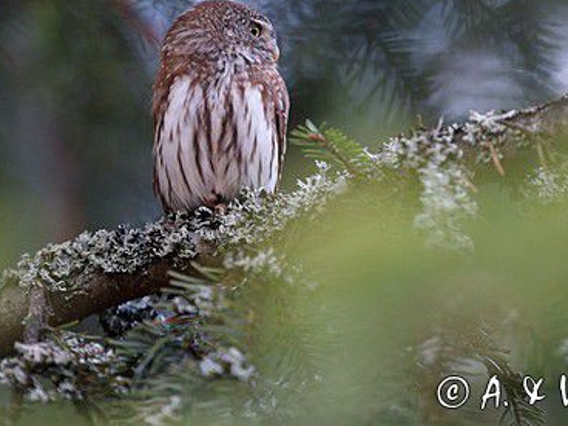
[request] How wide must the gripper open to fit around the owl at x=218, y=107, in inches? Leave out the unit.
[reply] 3.6
